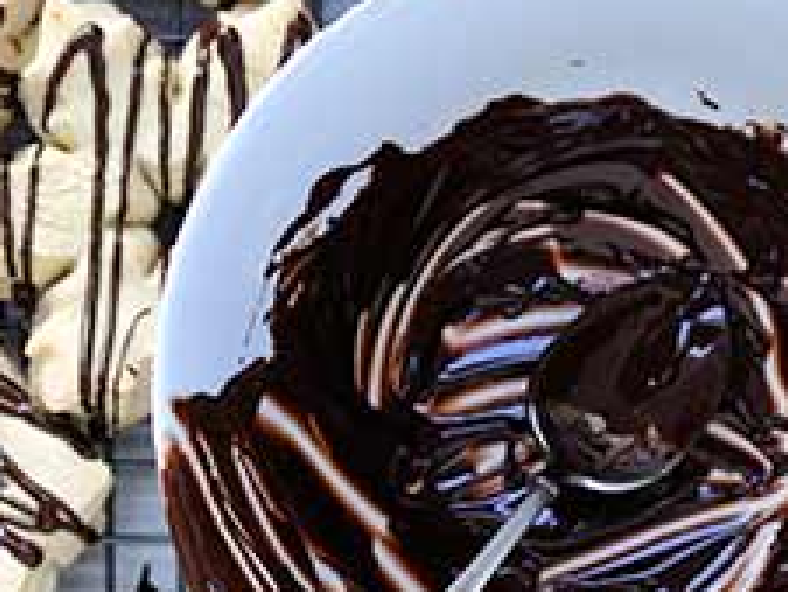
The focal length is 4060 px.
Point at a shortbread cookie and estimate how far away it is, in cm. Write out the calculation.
Position in the image: (103, 190)
Edge pixels: (33, 394), (215, 15)
Span in pixels = √((215 - 33)² + (394 - 15)²) = 420 px
Real span ≈ 6.6 cm
Distance = focal length · real span / span in pixels = 4060 · 6.6 / 420 = 63.8 cm
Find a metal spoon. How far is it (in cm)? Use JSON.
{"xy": [590, 446], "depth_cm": 59.8}
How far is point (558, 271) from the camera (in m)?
0.62
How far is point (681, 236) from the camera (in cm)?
61.3
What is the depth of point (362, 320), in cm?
61.6
